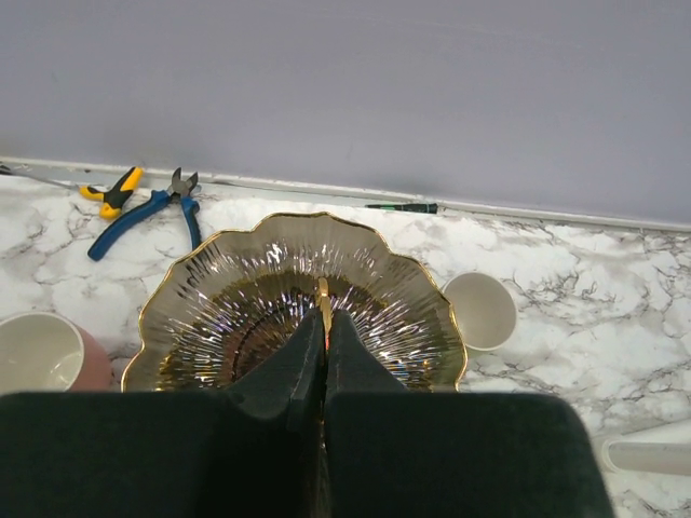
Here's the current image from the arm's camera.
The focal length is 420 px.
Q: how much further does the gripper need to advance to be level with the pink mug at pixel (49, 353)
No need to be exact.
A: 108 mm
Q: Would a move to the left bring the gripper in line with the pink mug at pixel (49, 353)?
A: yes
